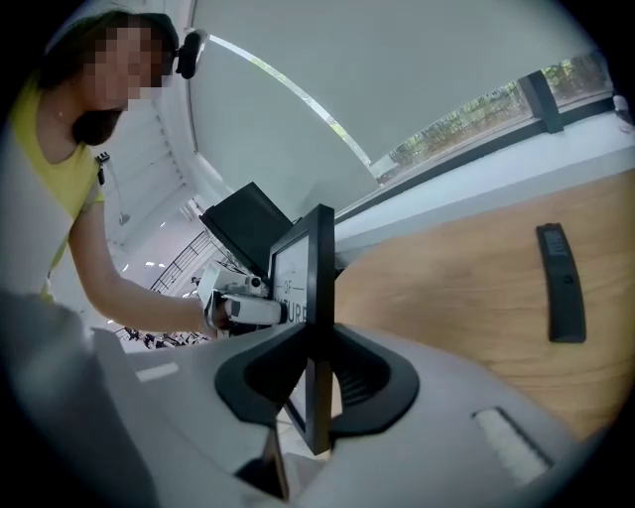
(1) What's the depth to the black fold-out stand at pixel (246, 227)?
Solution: 79.1 centimeters
